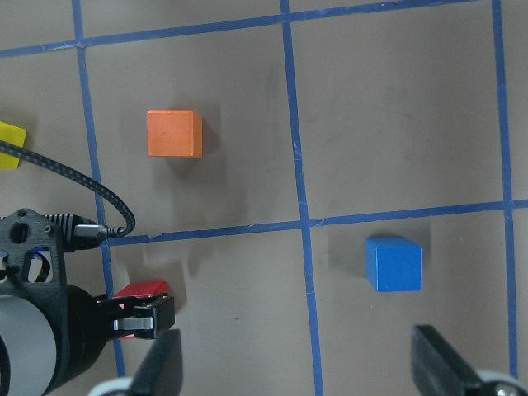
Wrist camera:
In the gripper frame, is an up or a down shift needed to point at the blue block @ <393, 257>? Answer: In the gripper frame, pointing straight at the blue block @ <393, 257> requires the gripper to move down.
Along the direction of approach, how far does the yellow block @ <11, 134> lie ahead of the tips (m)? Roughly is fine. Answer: 0.29 meters from the fingertips.
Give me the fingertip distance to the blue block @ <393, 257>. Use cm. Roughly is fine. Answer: roughly 28 centimeters
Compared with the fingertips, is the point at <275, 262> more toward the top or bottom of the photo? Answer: The point at <275, 262> is closer to the top edge than the fingertips.
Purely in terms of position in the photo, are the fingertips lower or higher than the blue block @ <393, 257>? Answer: The fingertips are lower in the photo.
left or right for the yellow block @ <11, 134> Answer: Looks like left.
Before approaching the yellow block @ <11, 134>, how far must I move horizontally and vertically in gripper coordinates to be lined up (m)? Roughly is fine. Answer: It's 0.30 meters to the left and 0.10 meters up.
